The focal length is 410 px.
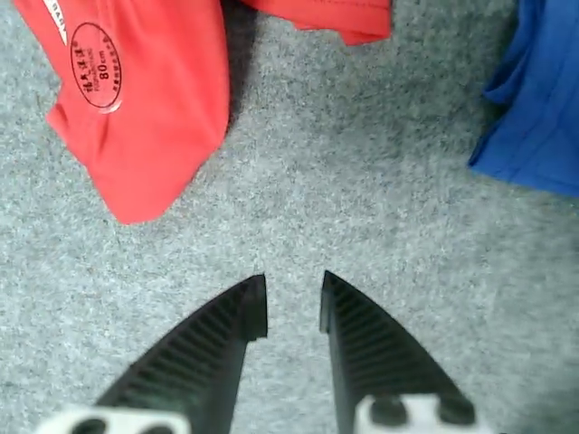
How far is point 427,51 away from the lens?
17.3 cm

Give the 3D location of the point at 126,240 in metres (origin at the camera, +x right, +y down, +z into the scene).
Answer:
(-0.084, 0.012, 0.214)

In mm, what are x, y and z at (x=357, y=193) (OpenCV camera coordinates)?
(33, -11, 193)

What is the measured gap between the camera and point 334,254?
0.20m

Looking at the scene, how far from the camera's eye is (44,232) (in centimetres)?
21.8

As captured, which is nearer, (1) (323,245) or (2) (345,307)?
(2) (345,307)

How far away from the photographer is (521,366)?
20.6cm

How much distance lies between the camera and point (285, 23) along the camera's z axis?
0.18m

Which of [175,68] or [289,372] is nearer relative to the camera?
[175,68]

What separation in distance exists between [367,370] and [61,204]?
7.34 inches

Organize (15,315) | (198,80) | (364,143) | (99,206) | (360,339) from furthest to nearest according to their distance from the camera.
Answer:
(15,315), (99,206), (364,143), (198,80), (360,339)

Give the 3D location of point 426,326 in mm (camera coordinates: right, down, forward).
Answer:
(70, 55, 207)

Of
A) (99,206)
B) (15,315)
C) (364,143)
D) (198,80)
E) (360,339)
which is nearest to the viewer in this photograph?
(360,339)

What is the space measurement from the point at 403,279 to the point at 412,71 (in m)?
0.10

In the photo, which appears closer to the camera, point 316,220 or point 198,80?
point 198,80

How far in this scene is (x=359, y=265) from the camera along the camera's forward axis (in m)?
0.20

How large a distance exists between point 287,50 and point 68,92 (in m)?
0.10

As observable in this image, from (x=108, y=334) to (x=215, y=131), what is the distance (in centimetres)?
13.6

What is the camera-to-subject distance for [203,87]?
0.544 feet

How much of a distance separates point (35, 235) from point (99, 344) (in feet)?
0.23

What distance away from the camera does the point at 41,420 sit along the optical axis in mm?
254

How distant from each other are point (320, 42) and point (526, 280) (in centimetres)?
14.7

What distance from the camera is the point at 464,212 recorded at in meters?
0.19
